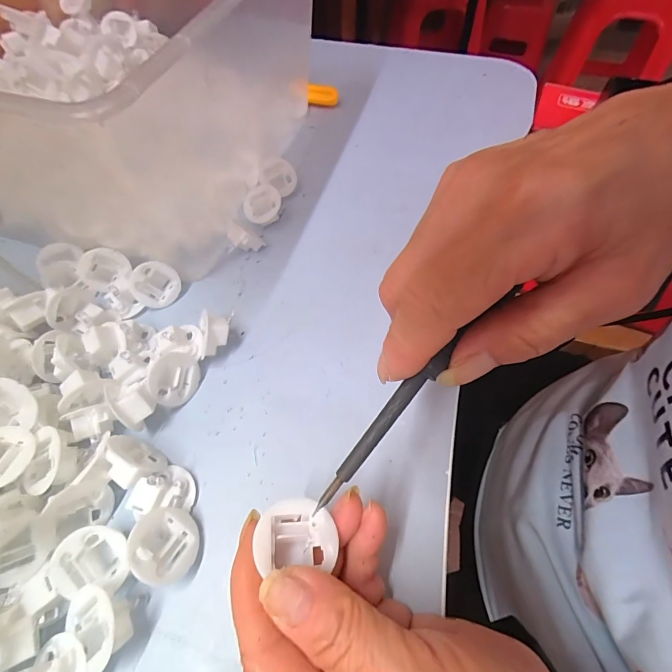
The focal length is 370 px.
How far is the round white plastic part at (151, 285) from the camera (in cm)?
27.0
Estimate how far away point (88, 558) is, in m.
0.16
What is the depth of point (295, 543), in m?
0.14
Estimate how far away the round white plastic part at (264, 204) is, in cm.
31.2
